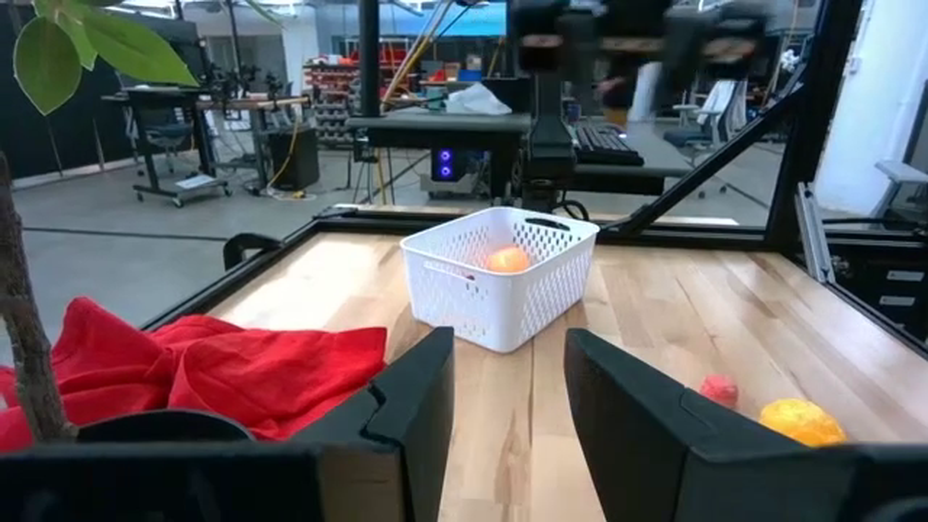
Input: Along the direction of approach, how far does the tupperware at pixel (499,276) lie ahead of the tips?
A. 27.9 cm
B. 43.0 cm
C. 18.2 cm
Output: A.
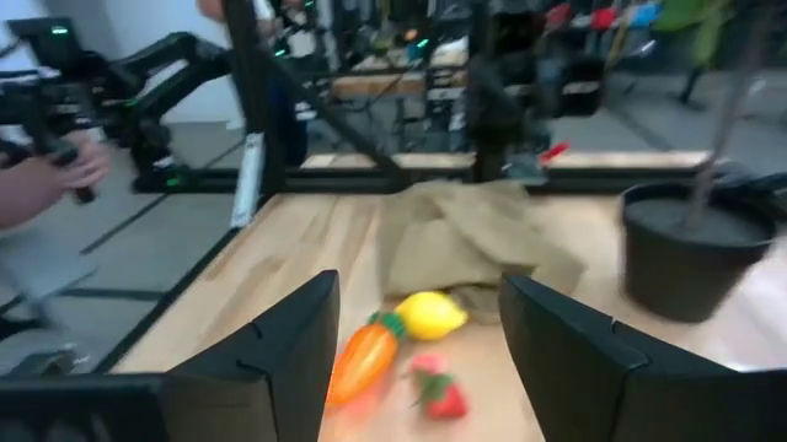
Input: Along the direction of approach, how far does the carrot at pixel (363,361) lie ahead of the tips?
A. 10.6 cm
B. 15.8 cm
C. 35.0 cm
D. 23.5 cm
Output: B.
